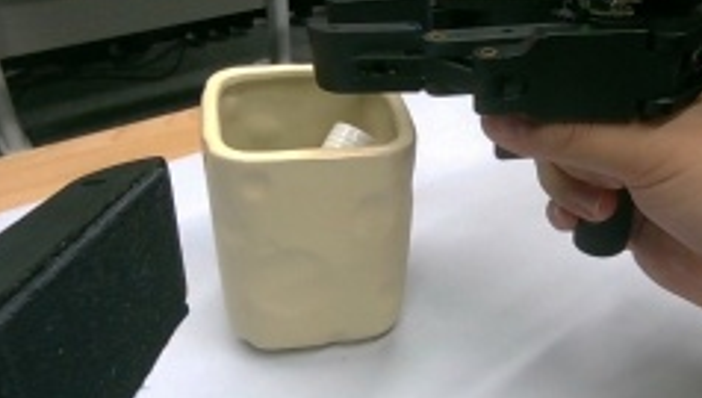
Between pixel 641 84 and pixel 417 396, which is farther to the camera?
pixel 417 396

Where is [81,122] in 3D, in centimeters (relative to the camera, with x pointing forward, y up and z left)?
(191.1, 21.5, 75.4)

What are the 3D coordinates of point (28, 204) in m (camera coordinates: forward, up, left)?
(0.434, -0.004, 0.204)

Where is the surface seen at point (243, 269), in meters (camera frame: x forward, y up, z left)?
(0.269, -0.029, 0.043)

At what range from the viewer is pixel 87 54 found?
218.2 cm

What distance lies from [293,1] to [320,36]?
7.791 feet

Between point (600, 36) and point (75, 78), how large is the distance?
7.195 ft

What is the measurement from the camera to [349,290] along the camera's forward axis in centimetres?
28.0

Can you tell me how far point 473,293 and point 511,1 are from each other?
155 millimetres

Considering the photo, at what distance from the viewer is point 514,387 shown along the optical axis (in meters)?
0.28

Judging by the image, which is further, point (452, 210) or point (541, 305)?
point (452, 210)

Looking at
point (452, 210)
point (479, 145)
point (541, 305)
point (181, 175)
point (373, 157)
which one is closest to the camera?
point (373, 157)

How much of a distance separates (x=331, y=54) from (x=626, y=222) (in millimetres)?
140

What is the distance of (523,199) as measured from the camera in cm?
40.6

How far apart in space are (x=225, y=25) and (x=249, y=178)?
2.29 meters

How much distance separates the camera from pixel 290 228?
0.26 metres

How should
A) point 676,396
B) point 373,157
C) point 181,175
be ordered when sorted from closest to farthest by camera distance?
point 373,157
point 676,396
point 181,175

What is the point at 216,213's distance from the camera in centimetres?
26.1

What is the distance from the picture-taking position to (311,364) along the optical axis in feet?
0.98

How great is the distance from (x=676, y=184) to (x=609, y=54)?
2.17 inches

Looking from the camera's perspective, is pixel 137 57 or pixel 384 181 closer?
pixel 384 181

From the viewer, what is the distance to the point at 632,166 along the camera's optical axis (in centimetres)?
21.4

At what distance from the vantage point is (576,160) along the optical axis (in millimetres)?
221
